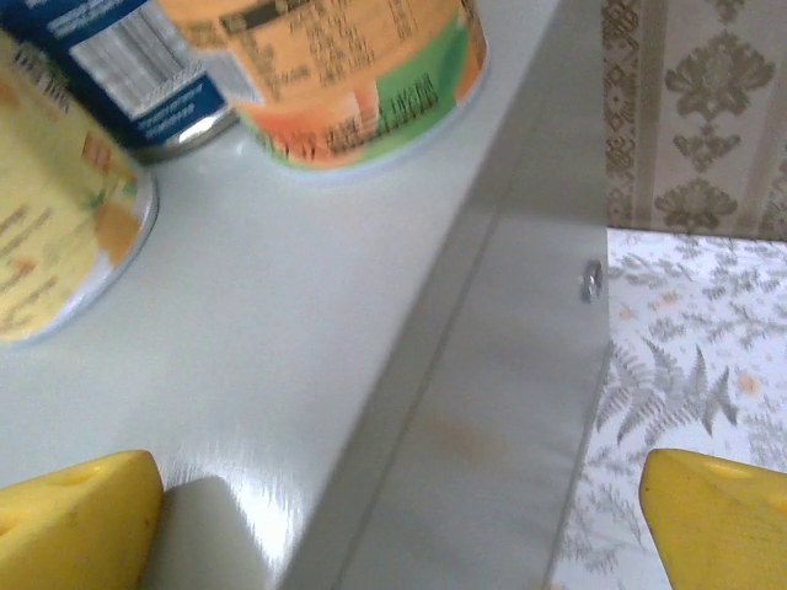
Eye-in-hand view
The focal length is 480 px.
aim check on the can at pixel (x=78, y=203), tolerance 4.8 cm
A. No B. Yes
A

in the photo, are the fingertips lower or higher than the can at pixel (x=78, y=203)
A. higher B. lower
B

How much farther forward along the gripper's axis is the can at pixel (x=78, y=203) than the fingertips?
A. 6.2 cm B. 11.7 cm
A

